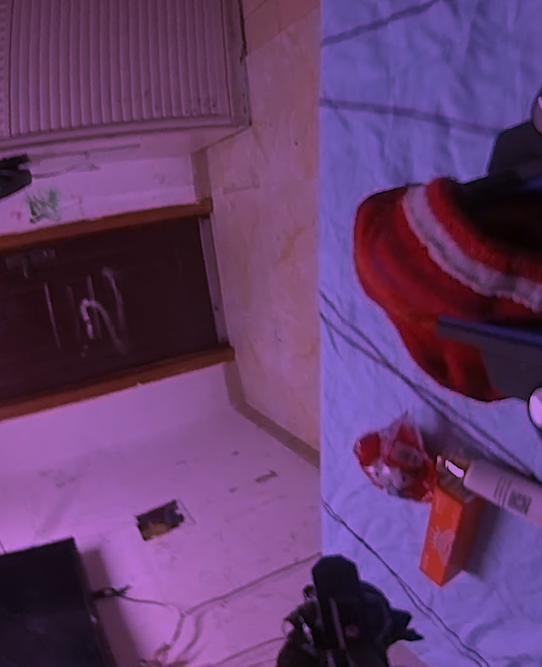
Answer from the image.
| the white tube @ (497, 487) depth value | 237 millimeters |
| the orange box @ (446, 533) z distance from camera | 269 millimeters |
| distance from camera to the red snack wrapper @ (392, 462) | 291 millimeters |
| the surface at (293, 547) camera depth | 1543 millimeters |
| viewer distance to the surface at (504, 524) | 253 millimeters |
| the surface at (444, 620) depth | 333 millimeters |
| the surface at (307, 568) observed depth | 1424 millimeters |
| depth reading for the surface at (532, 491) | 222 millimeters |
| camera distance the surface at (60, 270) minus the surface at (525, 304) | 2200 millimeters |
